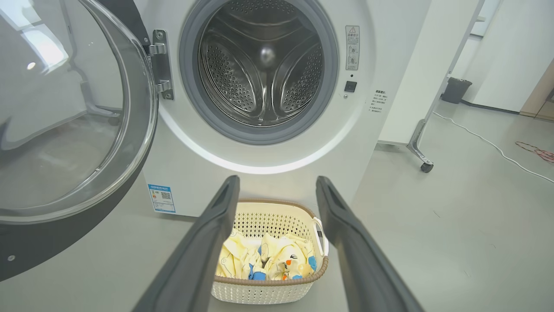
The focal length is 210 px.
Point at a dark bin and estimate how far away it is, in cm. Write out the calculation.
Pixel: (456, 90)
Endpoints: (450, 102), (461, 79)
Apparent span = √((461 − 450)² + (102 − 79)²) = 25 px
Actual span ≈ 27.7 cm
Depth = focal length × actual span / apparent span = 210 × 27.7 / 25 = 232.7 cm
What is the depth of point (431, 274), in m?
0.61
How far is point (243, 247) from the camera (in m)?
0.53
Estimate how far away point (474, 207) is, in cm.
89.6
